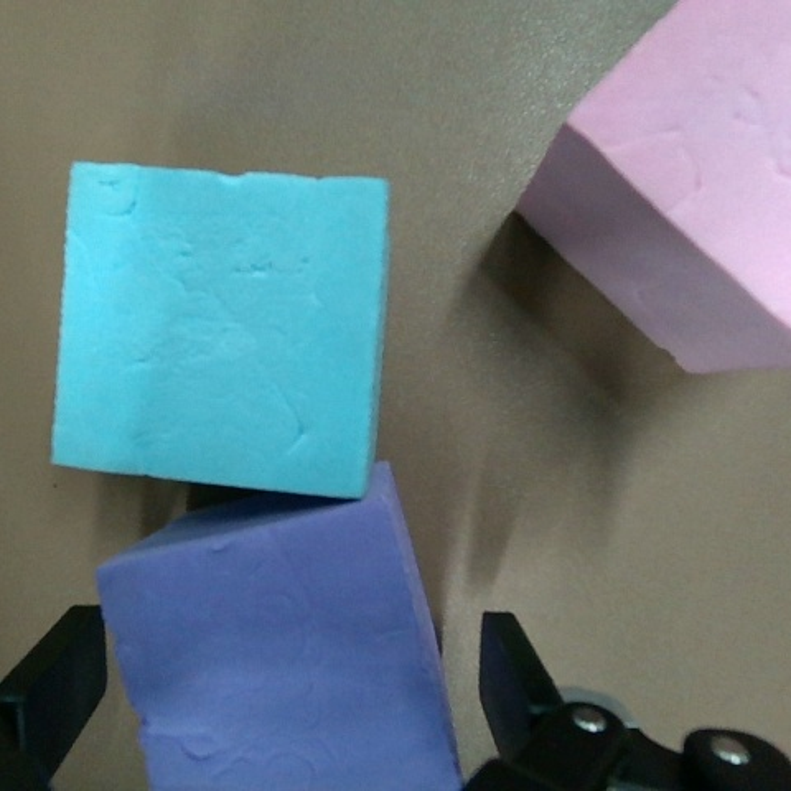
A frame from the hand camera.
In Hebrew reading order, which of the light blue block near (x=221, y=336) or the pink block near (x=694, y=185) would be read first?
the pink block
Putting the purple block near (x=269, y=622) and the pink block near (x=694, y=185) in a lunchbox without changing their sideways order in the image, on which side does the purple block near (x=269, y=622) end up: right or left?
left
To move the purple block near (x=269, y=622) away from the middle of the image, do I slide it left or right?
left
